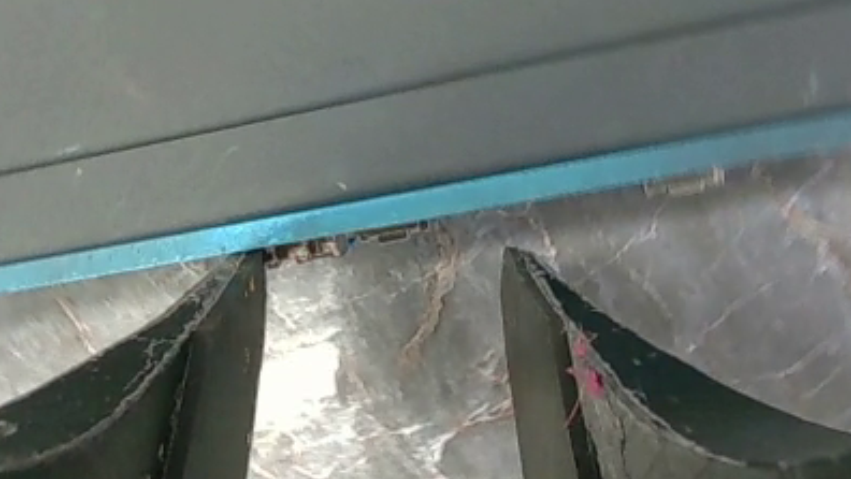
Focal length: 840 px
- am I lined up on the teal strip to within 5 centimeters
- No
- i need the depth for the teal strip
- 12 centimeters
